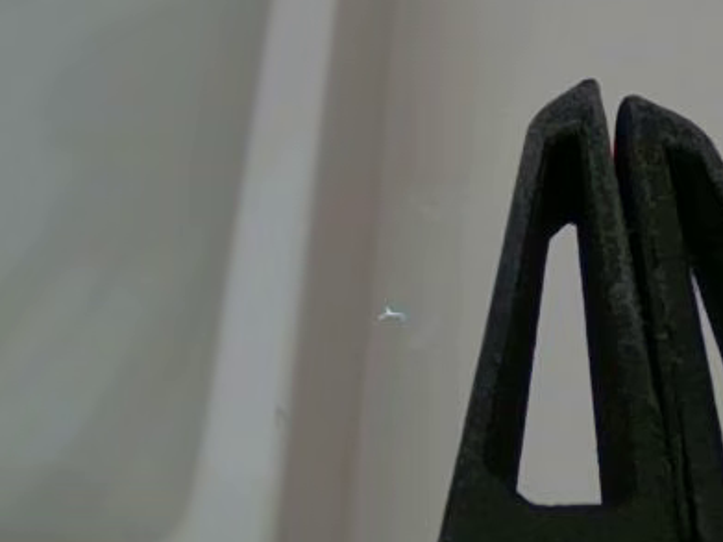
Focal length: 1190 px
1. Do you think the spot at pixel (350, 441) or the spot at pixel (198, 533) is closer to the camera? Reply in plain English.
The spot at pixel (198, 533) is nearer.
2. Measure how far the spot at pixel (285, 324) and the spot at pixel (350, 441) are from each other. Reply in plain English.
It's about 44 millimetres.
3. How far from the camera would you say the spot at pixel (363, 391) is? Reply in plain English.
The spot at pixel (363, 391) sits about 280 millimetres away.
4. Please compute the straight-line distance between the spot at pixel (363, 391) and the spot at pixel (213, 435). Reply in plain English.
roughly 62 millimetres
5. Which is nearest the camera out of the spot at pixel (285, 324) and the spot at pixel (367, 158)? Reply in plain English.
The spot at pixel (285, 324) is closer to the camera.
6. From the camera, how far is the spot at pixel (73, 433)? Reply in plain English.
Somewhere near 316 millimetres.
